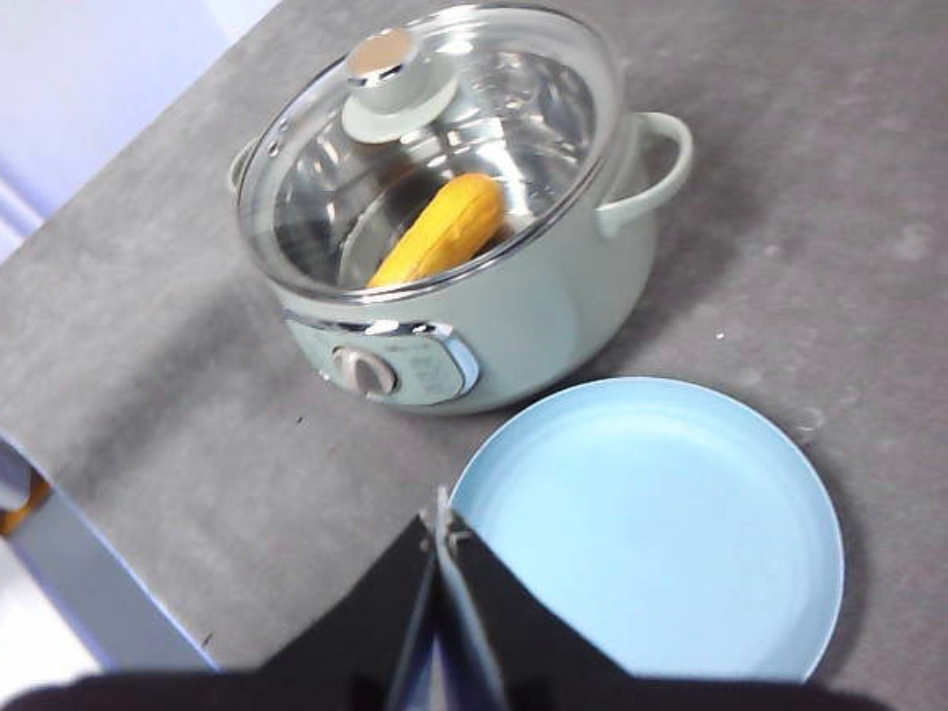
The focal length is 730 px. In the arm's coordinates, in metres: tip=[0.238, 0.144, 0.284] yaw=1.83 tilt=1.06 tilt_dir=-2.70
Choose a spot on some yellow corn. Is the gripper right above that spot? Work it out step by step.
Yellow corn: pixel (464, 216)
Spot straight below the gripper: below the image
Gap right in the image ≈ -0.039 m
Gap up in the image ≈ 0.310 m
Image right, in the arm's axes = (cos(yaw), sin(yaw)) = (cos(1.83), sin(1.83)) = (-0.256, 0.967)
Image up, in the arm's axes = (-sin(yaw), cos(yaw)) = (-0.967, -0.256)
Move = gap right * image right + gap up * image up = -0.039 * (-0.256, 0.967) + 0.310 * (-0.967, -0.256) = (-0.290, -0.117) m
Goal = tip + move = (0.238, 0.144) + (-0.290, -0.117) = (-0.052, 0.027) m
Distance to move = sqrt((-0.290)^2 + (-0.117)^2) = 0.313 m
Lined up (within 0.02 m)? 0.313 >= 0.02, so no
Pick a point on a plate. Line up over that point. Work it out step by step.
Plate: pixel (656, 512)
Spot straight below the gripper: below the image
Gap right in the image ≈ 0.045 m
Gap up in the image ≈ 0.129 m
Image right, in the arm's axes = (cos(yaw), sin(yaw)) = (cos(1.83), sin(1.83)) = (-0.256, 0.967)
Image up, in the arm's axes = (-sin(yaw), cos(yaw)) = (-0.967, -0.256)
Move = gap right * image right + gap up * image up = 0.045 * (-0.256, 0.967) + 0.129 * (-0.967, -0.256) = (-0.136, 0.010) m
Goal = tip + move = (0.238, 0.144) + (-0.136, 0.010) = (0.102, 0.154) m
Distance to move = sqrt((-0.136)^2 + 0.010^2) = 0.136 m
Lined up before moving (within 0.02 m)? 0.136 >= 0.02, so no
